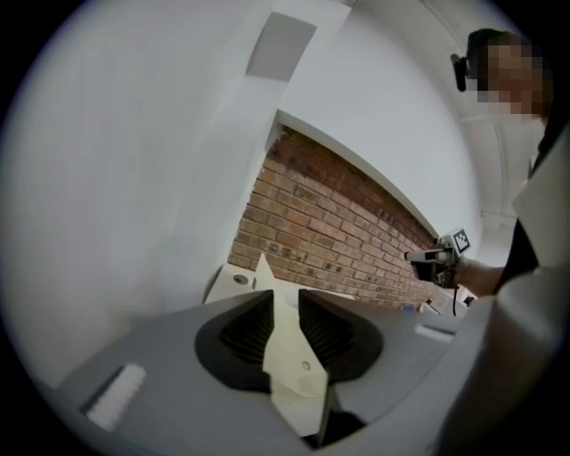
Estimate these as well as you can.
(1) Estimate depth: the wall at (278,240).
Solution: Around 62.5 cm.
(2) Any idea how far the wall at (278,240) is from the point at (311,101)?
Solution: Roughly 60.1 cm in a straight line.
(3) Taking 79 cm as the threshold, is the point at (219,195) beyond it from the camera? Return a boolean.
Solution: False
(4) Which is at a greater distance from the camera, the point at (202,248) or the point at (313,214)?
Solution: That's the point at (313,214).
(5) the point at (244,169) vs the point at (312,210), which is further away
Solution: My answer is the point at (312,210).
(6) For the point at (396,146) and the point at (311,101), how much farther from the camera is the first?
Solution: Around 9.9 cm, I think.
